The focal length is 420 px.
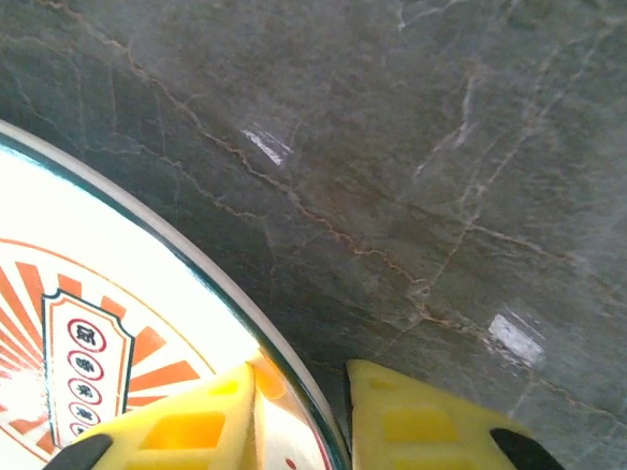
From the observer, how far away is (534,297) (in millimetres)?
75

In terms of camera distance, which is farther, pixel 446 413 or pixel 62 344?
pixel 62 344

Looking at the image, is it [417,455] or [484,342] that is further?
[484,342]

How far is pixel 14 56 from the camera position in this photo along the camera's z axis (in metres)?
0.078

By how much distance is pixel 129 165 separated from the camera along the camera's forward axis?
0.275 ft

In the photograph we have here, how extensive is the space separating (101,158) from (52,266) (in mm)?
31

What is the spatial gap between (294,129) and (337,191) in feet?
0.043

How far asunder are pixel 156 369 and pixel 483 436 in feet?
0.259

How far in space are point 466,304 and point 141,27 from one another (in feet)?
0.246

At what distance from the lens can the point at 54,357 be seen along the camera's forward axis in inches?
4.75

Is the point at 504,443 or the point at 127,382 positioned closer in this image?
the point at 504,443

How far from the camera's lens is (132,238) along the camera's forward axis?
81 millimetres

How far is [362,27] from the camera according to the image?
2.35 inches

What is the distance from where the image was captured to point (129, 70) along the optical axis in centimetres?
7.3

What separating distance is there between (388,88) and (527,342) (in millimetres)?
54

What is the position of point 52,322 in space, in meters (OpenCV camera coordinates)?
(-0.070, 0.023, 0.111)

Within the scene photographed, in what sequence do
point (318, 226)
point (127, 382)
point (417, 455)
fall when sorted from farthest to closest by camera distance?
1. point (127, 382)
2. point (318, 226)
3. point (417, 455)

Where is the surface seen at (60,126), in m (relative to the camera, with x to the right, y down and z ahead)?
(-0.051, -0.022, 0.083)

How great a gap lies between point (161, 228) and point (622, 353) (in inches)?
3.35

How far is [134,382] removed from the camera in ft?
0.375

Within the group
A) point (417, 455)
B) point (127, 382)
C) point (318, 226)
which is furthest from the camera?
point (127, 382)

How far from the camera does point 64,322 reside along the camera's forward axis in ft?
0.357

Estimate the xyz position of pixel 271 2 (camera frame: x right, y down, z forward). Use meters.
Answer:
(-0.006, -0.034, 0.061)
